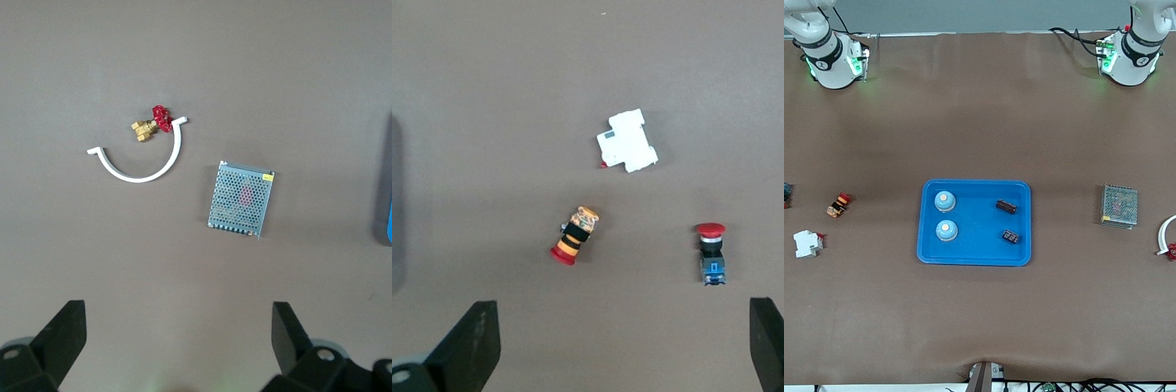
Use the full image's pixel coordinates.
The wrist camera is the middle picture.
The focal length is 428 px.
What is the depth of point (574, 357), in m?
0.607
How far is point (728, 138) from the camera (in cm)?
59.5
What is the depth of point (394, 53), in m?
0.590
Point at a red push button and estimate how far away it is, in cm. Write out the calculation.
Position in the image: (710, 252)
Edge pixels: (710, 223), (710, 284)
Apparent span = 284 - 223 = 61 px
Real span ~ 8.2 cm
Distance = focal length * real span / apparent span = 428 * 8.2 / 61 = 57.5 cm
